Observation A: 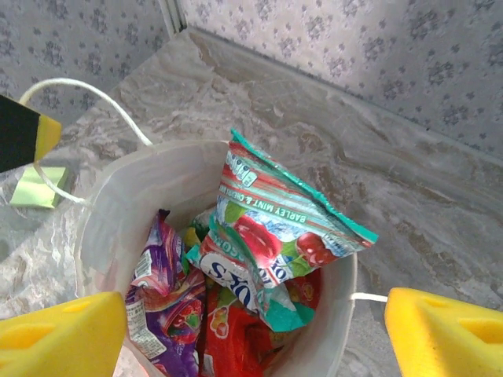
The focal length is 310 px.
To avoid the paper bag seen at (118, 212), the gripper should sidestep right.
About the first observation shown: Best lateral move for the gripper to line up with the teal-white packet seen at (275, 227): right.
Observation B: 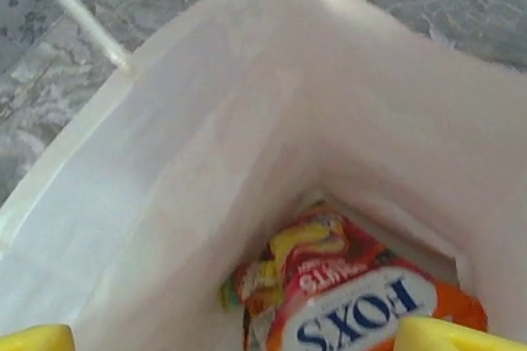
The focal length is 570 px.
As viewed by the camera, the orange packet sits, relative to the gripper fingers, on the right.
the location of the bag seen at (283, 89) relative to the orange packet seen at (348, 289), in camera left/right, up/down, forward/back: 4.1 cm to the left, 10.6 cm up and 4.8 cm back
